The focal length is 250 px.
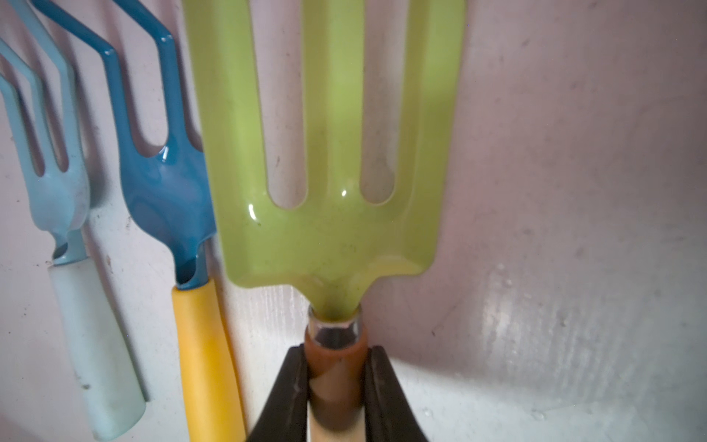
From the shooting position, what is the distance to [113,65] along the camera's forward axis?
0.107 meters

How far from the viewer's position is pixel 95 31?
0.356 ft

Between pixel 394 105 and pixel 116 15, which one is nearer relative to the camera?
pixel 394 105

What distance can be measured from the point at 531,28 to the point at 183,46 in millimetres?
119

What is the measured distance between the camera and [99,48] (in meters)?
0.106

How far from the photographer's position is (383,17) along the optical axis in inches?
2.96

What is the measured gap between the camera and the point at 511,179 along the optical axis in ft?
0.250

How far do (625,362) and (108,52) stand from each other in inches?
8.70

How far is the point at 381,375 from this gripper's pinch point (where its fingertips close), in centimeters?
2.3

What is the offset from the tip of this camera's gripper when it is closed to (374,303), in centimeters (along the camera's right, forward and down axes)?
(1.2, 0.5, -1.9)

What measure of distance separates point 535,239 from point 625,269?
0.024m

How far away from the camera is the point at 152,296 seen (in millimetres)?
139

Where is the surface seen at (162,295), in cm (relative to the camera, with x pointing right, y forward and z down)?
(-9.9, 13.7, 3.9)

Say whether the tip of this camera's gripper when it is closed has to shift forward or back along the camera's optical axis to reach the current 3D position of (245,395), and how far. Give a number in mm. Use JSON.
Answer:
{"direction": "forward", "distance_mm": 41}

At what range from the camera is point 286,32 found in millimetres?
84

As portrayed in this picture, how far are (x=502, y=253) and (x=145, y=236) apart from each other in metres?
0.164

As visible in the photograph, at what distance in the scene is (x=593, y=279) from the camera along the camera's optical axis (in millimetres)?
76

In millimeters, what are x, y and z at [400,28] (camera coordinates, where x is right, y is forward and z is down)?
(18, 75, -54)

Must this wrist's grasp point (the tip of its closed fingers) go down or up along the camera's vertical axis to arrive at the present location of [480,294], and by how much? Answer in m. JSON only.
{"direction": "up", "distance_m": 0.026}

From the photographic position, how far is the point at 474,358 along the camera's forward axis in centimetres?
9.3

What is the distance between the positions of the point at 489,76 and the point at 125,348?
0.229 m

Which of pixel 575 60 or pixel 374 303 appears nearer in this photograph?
pixel 575 60

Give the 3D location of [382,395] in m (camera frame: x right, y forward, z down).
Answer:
(0.011, 0.068, 0.045)

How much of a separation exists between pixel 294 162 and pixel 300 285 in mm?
44
